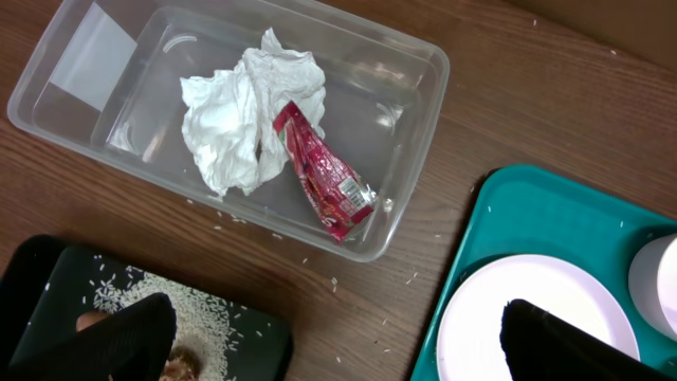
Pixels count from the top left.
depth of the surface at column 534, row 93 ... 388 mm
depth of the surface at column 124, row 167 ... 342 mm
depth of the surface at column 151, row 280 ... 345 mm
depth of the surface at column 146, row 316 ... 82 mm
